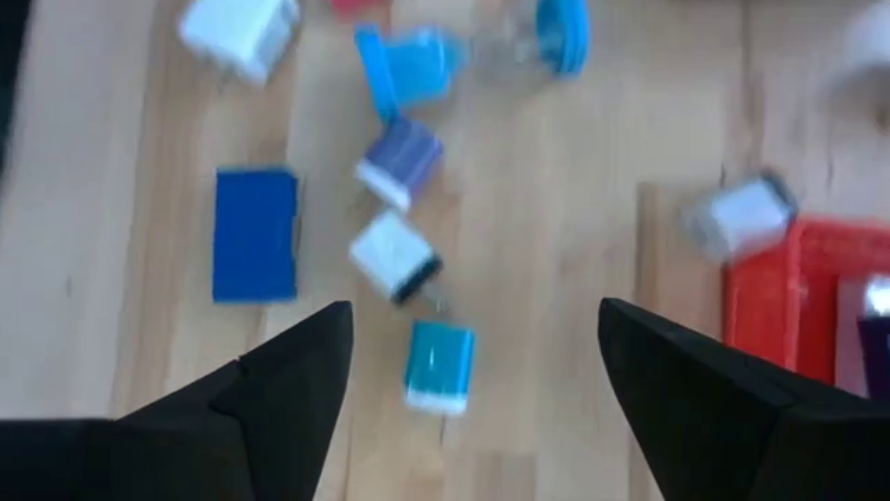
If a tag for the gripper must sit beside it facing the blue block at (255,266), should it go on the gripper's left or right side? Left
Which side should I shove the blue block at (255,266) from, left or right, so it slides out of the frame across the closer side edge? Right
